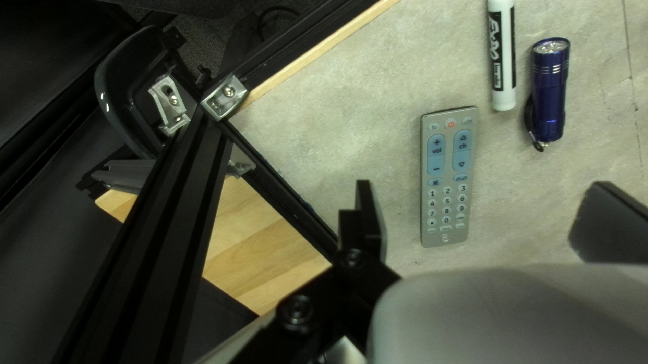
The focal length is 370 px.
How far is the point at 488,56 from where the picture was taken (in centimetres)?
29.5

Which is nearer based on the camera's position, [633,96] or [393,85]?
[393,85]

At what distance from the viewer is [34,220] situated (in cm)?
59.2

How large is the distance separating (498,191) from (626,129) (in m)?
0.13

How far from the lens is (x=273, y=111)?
0.30 m

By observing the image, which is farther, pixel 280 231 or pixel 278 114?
pixel 280 231

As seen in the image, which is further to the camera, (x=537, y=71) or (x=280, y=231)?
(x=280, y=231)

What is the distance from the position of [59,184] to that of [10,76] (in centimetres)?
20.5

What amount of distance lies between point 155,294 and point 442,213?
0.28 meters

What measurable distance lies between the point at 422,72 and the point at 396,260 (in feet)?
0.75

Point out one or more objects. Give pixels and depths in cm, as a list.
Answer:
- blue flashlight [549,89]: 29.4 cm
- remote [448,176]: 33.5 cm
- marker [502,55]: 27.8 cm

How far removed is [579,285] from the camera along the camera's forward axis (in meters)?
0.08

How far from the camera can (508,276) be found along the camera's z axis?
3.12 inches

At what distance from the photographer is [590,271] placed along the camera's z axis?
0.08 metres

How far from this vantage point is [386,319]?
0.07m

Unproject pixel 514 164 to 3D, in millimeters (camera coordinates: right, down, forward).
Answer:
(189, -17, 365)

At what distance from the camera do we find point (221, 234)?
383 mm

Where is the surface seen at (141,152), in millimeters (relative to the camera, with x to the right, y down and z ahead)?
(-140, -22, 281)
